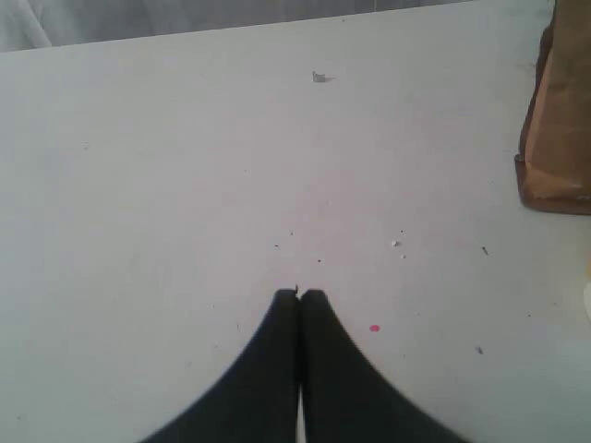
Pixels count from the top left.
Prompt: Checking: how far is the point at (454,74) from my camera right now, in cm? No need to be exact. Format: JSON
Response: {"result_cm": 50}

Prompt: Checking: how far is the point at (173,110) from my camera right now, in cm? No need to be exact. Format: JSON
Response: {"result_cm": 50}

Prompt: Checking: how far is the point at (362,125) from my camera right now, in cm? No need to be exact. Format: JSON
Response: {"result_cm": 44}

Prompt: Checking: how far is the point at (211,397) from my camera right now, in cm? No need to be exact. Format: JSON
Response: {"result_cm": 7}

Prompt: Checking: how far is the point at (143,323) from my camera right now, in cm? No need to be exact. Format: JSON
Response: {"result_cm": 29}

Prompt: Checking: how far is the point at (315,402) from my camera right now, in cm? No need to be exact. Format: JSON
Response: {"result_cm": 7}

